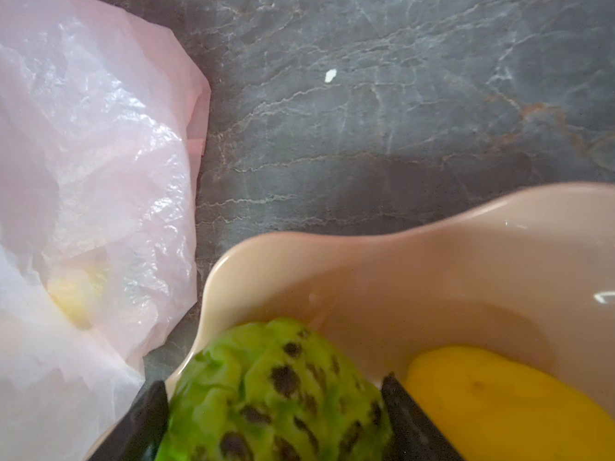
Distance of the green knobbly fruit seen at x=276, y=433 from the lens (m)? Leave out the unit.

0.068

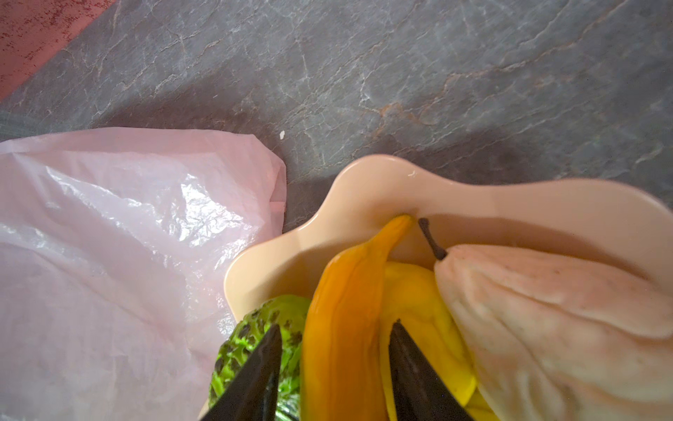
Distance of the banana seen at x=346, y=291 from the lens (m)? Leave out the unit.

0.092

